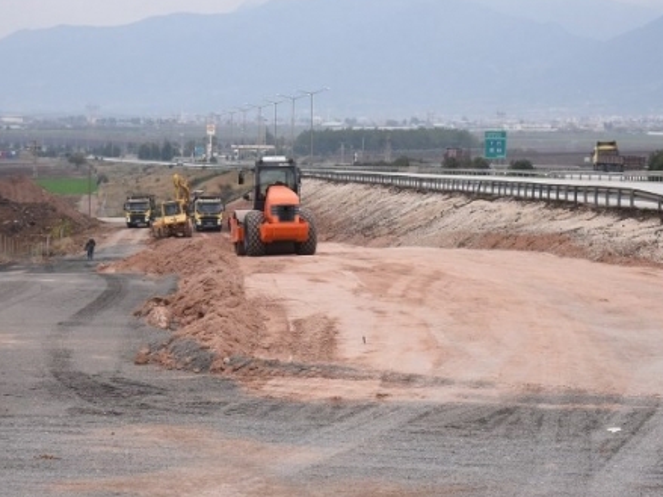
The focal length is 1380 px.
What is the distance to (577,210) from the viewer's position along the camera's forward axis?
49.2 m

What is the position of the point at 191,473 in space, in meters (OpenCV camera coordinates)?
(-1.31, 2.10, 12.92)

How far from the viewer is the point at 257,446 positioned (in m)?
14.3

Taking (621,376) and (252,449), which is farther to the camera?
(621,376)

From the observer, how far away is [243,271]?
108ft

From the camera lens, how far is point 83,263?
57674 mm

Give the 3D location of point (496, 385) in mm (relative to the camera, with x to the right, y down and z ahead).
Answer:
(2157, 1800, 18107)

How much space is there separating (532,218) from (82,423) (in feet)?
125

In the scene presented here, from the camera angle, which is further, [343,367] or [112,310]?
[112,310]

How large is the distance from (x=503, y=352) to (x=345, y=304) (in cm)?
541

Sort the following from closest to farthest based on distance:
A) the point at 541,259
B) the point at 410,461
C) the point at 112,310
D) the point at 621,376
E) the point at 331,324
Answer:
the point at 410,461
the point at 621,376
the point at 331,324
the point at 112,310
the point at 541,259

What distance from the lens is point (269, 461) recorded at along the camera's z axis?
44.2 ft

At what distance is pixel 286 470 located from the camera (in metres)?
13.1

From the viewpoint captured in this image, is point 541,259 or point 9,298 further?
point 541,259

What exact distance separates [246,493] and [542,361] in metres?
8.72

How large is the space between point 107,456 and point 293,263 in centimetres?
2193

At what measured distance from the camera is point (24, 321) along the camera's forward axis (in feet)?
85.7

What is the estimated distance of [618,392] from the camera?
17794mm

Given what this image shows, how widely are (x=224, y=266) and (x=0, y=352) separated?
12.4 m

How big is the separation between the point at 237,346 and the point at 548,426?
253 inches

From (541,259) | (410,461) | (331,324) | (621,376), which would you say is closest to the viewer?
(410,461)

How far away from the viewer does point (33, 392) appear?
1792cm

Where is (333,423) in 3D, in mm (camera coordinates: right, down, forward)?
(17, 1973, 15582)
